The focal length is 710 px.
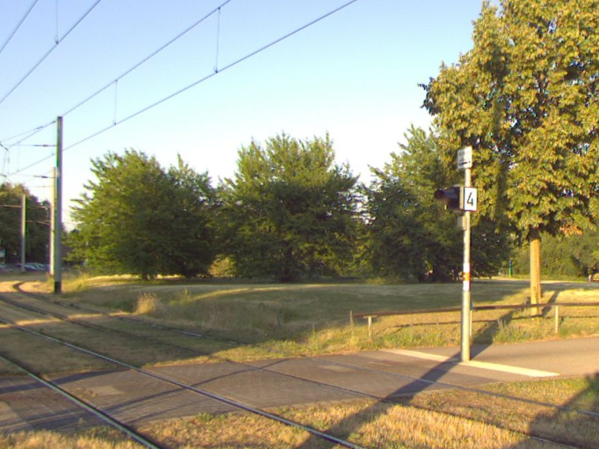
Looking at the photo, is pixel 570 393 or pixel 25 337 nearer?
pixel 570 393

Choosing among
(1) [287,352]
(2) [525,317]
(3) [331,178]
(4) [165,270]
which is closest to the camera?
(1) [287,352]

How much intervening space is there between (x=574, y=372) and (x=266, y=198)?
36375 millimetres

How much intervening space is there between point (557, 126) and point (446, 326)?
16.8 feet

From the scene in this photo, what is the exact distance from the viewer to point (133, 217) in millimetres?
48209

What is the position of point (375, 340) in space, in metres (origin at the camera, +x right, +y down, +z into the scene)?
(1.53, 2.24, 14.16)

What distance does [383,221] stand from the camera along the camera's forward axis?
4426 centimetres

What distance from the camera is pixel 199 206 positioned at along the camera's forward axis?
2001 inches

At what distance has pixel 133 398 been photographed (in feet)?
28.6

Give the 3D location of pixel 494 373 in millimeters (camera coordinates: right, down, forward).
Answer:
(2895, 2133, 10280)

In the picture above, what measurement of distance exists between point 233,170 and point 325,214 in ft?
22.2

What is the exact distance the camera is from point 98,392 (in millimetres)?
9207

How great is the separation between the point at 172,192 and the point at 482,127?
111 ft

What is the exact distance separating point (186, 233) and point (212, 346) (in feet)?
110

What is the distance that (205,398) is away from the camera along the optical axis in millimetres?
8706

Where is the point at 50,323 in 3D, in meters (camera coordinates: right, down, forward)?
(-6.65, 2.60, 20.12)

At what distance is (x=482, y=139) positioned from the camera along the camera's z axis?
19858 millimetres

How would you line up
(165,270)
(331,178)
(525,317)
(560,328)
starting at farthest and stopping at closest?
1. (165,270)
2. (331,178)
3. (525,317)
4. (560,328)

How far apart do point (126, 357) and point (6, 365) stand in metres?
2.18

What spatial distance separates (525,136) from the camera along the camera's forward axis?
64.8 feet

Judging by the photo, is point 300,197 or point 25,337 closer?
point 25,337

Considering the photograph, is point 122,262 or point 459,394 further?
point 122,262

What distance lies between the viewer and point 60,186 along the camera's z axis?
38.7m
